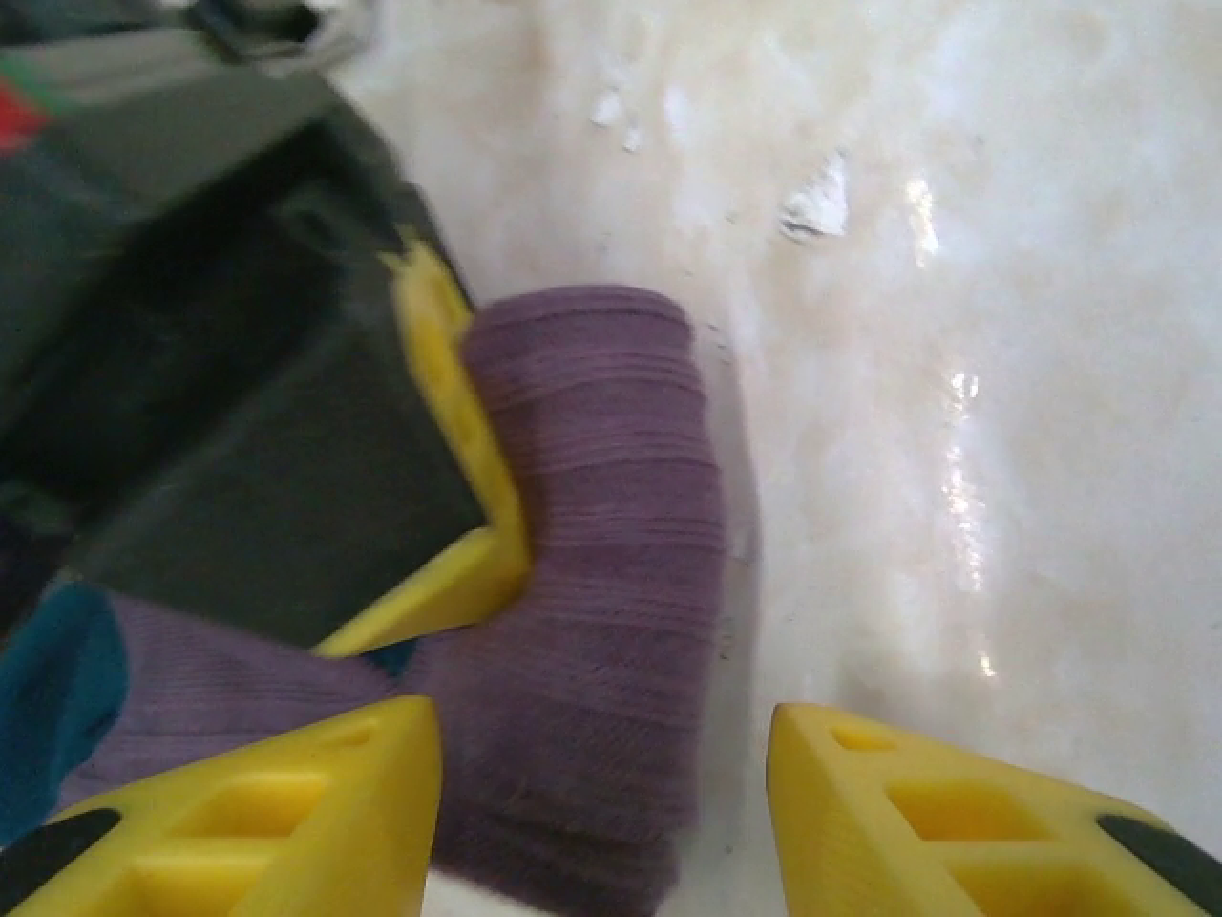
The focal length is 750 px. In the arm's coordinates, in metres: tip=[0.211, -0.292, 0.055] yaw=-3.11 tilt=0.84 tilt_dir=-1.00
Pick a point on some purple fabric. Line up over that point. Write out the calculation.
Purple fabric: at (569, 698)
Spot straight below the gripper: (649, 730)
Gap right in the image ≈ -0.011 m
Gap up in the image ≈ 0.004 m
Image right, in the arm's axes = (cos(yaw), sin(yaw)) = (cos(-3.11), sin(-3.11)) = (-1.000, -0.032)
Image up, in the arm's axes = (-sin(yaw), cos(yaw)) = (0.032, -1.000)
Move = gap right · image right + gap up · image up = -0.011 · (-1.000, -0.032) + 0.004 · (0.032, -1.000) = (0.011, -0.004) m
Target = tip + move = (0.211, -0.292) + (0.011, -0.004) = (0.222, -0.296) m
Distance to move = √(0.011² + (-0.004)²) = 0.012 m
Lined up before moving (within 0.02 m)? 0.012 < 0.02, so yes
